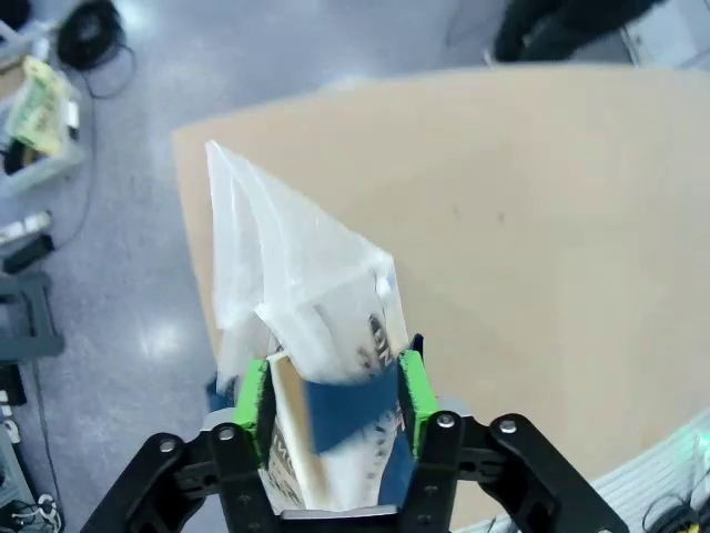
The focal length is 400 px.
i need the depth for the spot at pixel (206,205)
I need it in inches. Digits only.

17.9

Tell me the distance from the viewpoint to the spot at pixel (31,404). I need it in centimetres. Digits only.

135.8

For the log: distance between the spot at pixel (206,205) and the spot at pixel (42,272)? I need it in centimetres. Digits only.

145.2

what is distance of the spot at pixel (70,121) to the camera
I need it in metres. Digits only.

1.235

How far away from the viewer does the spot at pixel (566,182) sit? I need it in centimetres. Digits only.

46.9

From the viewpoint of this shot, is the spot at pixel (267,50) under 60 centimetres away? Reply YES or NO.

NO.

